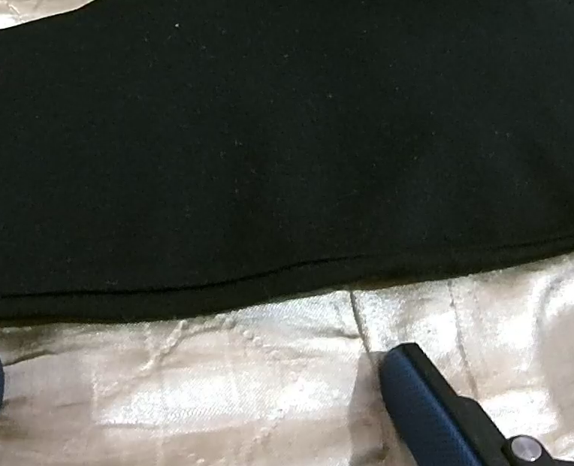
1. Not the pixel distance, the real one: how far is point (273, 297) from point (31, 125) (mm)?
104 mm
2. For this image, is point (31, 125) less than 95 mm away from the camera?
no
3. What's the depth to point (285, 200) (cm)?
13.0 cm
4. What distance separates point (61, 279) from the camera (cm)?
10.9 cm
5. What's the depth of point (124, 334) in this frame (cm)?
10.8 cm
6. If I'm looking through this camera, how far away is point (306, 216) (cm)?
12.8 cm
